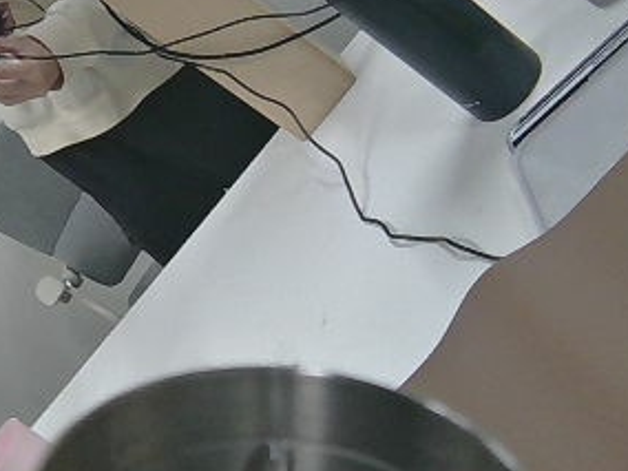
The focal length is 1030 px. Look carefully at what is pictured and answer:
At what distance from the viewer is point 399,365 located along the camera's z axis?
79.3 centimetres

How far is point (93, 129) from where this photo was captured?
1.537 meters

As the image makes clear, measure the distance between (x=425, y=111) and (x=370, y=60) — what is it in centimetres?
18.2

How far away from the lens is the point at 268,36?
1.093 meters

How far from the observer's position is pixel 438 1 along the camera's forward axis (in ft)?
2.632

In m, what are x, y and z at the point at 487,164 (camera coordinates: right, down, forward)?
(0.137, -0.057, 0.849)

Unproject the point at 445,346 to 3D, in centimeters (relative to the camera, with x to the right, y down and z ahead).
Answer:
(7.1, 6.0, 58.0)

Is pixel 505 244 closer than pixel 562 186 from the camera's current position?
No

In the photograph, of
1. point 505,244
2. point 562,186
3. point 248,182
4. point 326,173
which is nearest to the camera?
point 562,186

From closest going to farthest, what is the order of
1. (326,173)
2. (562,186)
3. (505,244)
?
(562,186) < (505,244) < (326,173)

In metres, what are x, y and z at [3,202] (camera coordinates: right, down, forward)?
(-0.668, -0.071, 2.157)

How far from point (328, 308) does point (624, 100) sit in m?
0.329

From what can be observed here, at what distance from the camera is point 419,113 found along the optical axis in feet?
3.233

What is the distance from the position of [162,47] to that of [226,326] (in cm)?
30.1

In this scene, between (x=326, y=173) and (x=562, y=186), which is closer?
(x=562, y=186)

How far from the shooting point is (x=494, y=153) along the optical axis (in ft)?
2.793

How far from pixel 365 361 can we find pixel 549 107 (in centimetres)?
23.8

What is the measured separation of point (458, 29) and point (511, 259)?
11.57 inches

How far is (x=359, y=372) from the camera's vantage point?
83.0cm

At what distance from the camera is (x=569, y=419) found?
0.483 m

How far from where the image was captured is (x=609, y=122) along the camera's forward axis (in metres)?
0.697

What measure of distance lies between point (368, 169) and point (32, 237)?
137.8 centimetres
